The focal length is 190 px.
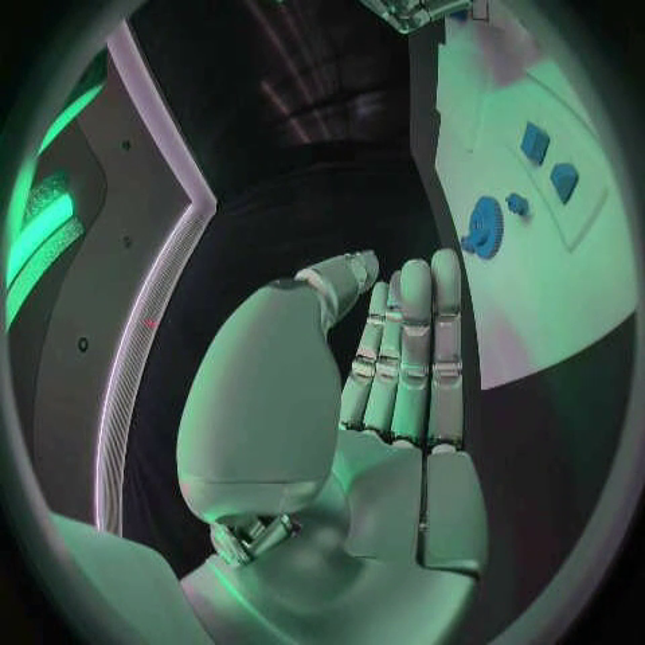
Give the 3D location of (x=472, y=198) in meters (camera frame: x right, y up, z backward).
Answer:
(0.204, 0.138, -0.184)

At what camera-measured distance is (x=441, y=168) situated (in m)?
0.281

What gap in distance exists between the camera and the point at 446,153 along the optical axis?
23.8cm

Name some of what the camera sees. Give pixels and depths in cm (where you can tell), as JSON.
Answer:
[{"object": "board", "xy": [536, 297]}, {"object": "gear", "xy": [483, 227], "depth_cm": 15.1}]

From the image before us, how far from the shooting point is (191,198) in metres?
1.270

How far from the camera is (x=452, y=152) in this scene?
8.45 inches

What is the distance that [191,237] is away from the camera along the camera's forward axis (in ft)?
3.880

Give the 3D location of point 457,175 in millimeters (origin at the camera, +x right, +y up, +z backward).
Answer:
(215, 192, -216)

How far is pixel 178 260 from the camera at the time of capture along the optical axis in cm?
108.7

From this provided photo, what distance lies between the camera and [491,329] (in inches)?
6.66

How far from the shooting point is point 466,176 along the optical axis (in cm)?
18.6
